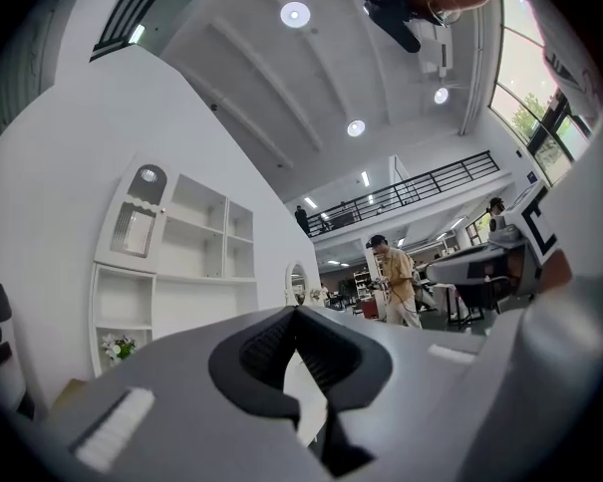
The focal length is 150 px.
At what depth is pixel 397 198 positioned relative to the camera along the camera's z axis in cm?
422.1

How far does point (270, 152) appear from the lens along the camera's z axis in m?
5.04

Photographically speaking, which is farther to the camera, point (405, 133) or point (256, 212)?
point (405, 133)

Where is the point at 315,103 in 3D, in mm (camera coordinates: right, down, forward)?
(473, -4256, 3618)

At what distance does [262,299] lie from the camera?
56.61 inches

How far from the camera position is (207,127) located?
4.212 ft

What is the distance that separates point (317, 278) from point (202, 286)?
6.851 ft

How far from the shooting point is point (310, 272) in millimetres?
2548

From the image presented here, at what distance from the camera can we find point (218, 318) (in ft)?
3.23

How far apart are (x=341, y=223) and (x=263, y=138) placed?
3961 millimetres

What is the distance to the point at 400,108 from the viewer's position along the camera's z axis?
137.55 inches

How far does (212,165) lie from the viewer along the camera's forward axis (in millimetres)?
1278

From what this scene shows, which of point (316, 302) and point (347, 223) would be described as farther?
point (347, 223)

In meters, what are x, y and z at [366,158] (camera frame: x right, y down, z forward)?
(2.539, -3.164, 5.140)

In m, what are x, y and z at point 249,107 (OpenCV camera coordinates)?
(-1.531, -4.031, 3.425)

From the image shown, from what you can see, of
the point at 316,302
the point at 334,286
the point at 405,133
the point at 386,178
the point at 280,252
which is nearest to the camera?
the point at 280,252

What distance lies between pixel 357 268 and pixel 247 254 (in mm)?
6509

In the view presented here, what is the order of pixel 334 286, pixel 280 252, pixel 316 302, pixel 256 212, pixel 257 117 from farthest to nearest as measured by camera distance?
pixel 334 286, pixel 257 117, pixel 316 302, pixel 280 252, pixel 256 212

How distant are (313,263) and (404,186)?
3962 mm

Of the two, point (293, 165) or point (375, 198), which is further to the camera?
point (293, 165)

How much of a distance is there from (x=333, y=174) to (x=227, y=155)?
4861 mm

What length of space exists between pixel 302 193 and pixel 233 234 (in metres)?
5.10

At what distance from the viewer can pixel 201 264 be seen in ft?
3.24
